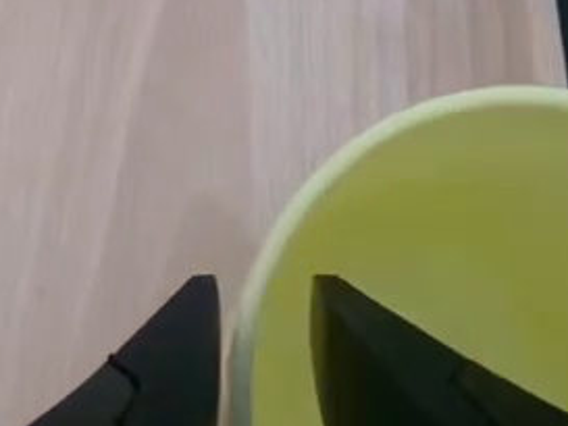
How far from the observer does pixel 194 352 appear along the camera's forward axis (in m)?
0.077

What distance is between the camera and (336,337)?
0.091 meters

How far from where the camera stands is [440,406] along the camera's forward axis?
0.221 feet

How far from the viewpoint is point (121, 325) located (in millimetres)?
175

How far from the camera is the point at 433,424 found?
2.53 inches

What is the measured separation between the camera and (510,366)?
146mm

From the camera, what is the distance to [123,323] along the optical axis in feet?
0.574

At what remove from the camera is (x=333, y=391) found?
9.3 centimetres
